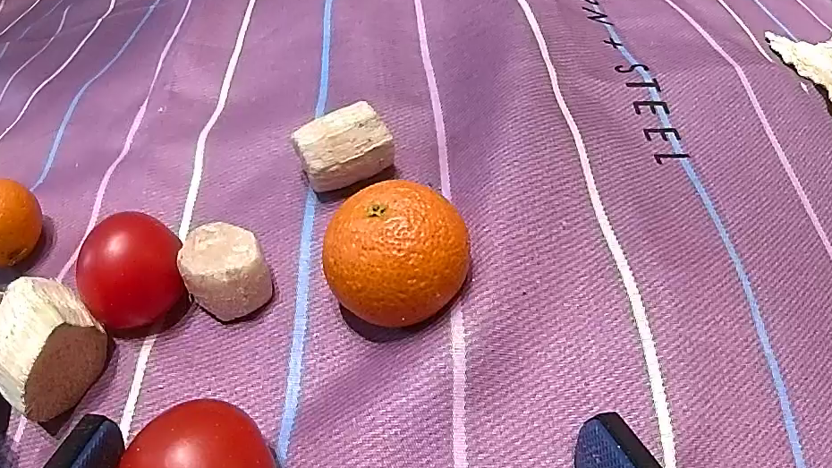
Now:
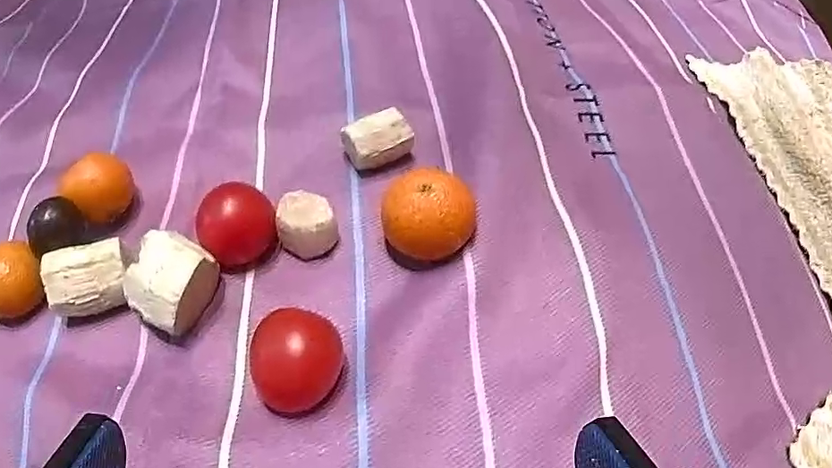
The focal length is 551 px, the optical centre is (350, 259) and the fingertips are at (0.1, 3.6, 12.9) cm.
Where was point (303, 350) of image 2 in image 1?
[188, 465]
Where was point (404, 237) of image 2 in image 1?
[349, 288]
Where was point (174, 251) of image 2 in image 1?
[30, 310]
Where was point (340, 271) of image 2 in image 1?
[272, 339]
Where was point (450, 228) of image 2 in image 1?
[416, 273]
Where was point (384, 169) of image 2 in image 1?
[353, 189]
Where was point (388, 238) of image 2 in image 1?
[334, 290]
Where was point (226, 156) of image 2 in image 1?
[157, 178]
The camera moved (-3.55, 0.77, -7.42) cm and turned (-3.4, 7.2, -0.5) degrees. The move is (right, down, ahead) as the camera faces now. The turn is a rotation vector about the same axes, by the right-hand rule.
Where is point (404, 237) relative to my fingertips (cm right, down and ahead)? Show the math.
Match in image 1: (349, 288)
Lens distortion: small
Without the rotation = (349, 288) rotated by (3.4, -7.2, 0.5) degrees = (279, 255)
Disparity in x = 279 − 404 = -125 px
Pixels from centre = 279 − 350 = -71 px
Depth = (focal length × move right − pixels from centre × move ahead) ÷ disparity = (551 × (-3.55) − (-71) × (-7.42)) ÷ (-125) = (-1956.05 − 526.82) ÷ (-125) = -2482.87 ÷ (-125) = 19.9 cm
Right of the camera = (x − centre x) × depth ÷ focal length = (404 − 350) × 19.9 ÷ 551 = 2.0 cm
Down from the camera = (y − centre y) × depth ÷ focal length = (237 − 259) × 19.9 ÷ 551 = -0.8 cm
From the fingertips = (right, down, depth) − fingertips = (2.0, -0.8, 19.9) − (0.1, 3.6, 12.9) = (1.9, -4.4, 7.0) cm
Is that point where the fingertips would close? no
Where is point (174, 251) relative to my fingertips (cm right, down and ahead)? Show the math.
Match in image 1: (30, 310)
Lens distortion: too large to triangulate
Estimated depth ≈ 18.8 cm
Right of the camera ≈ -6.2 cm
Down from the camera ≈ -0.3 cm
From the fingertips = (right, down, depth) − fingertips = (-6.2, -0.3, 18.8) − (0.1, 3.6, 12.9) = (-6.3, -3.9, 5.9) cm
Is that point where the fingertips would close? no
